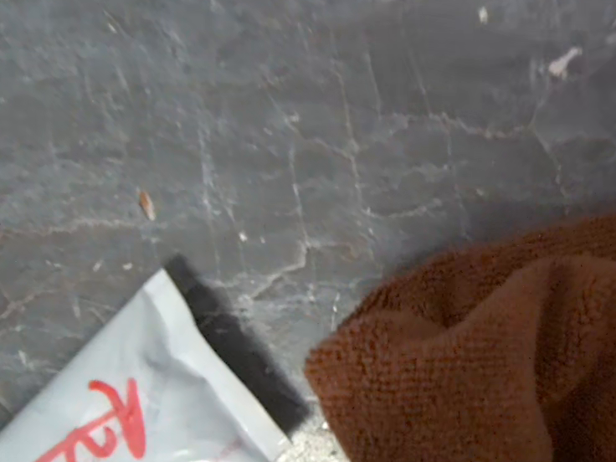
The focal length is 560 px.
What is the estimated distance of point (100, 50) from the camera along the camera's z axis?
0.489 feet

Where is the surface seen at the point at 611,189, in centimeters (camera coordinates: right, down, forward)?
(6.7, -0.9, 11.4)

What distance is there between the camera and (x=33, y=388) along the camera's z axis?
0.163 meters

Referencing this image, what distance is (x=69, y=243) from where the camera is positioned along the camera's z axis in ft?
0.510

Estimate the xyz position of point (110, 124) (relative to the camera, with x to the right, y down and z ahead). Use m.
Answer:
(-0.044, -0.022, 0.150)

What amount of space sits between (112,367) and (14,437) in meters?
0.028

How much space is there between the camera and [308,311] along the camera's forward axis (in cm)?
13.8

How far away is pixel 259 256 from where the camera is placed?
5.53 inches

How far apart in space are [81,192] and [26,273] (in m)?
0.025

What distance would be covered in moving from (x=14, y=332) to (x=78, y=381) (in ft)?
0.078

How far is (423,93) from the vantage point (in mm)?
126

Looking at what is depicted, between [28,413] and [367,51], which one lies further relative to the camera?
[28,413]

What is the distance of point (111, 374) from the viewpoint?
0.485 feet

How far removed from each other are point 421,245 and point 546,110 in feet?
0.130

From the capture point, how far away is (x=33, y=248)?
6.25 inches

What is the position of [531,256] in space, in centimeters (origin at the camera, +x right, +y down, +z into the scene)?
(4.8, 0.5, 11.3)

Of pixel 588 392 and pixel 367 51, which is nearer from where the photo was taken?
pixel 588 392

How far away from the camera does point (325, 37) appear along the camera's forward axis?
132mm

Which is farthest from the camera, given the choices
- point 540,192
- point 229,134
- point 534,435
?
point 229,134

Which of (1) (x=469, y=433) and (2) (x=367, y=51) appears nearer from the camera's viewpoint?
(1) (x=469, y=433)

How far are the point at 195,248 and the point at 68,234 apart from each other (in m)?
0.032

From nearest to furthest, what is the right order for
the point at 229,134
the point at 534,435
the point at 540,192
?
the point at 534,435
the point at 540,192
the point at 229,134
